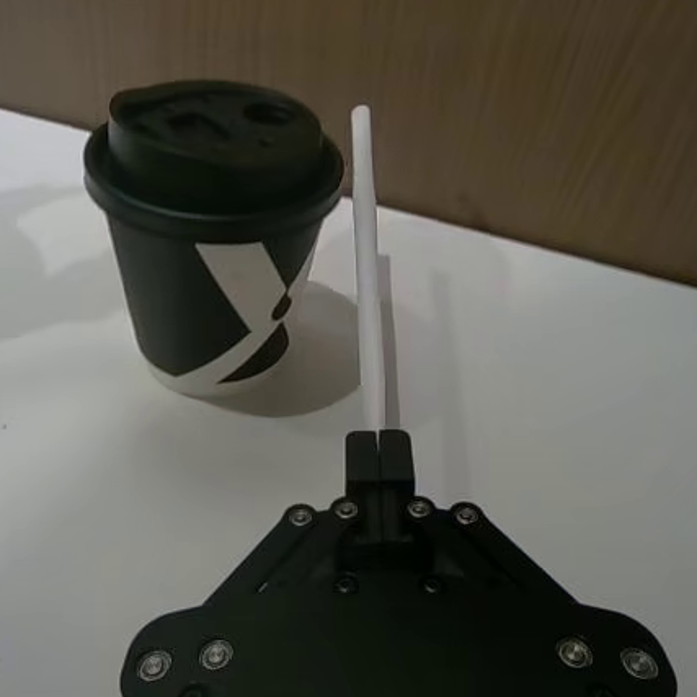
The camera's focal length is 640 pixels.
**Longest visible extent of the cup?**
11.4 centimeters

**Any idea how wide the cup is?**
7.7 centimeters

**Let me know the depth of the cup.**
19.2 centimeters

